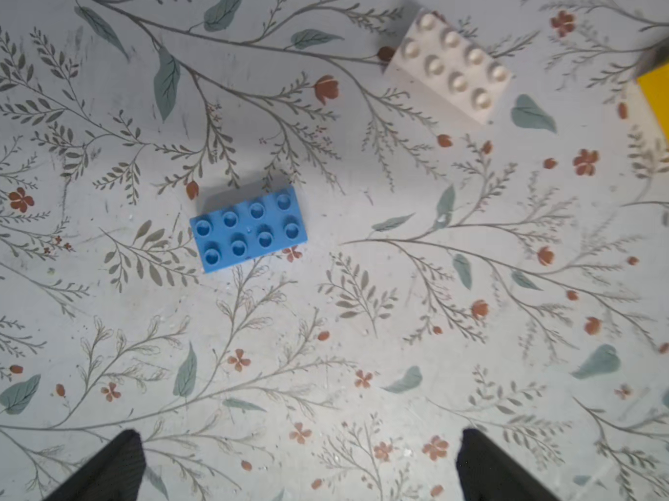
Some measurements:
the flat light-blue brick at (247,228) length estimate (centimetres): 6
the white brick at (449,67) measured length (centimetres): 6
